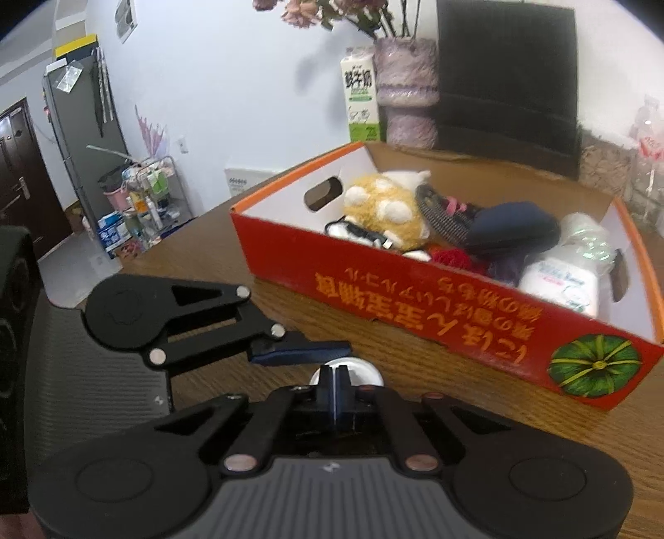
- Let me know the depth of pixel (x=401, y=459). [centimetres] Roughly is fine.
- 6cm
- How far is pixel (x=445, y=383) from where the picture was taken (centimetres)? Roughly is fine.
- 18cm
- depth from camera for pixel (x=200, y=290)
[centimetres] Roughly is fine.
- 15cm
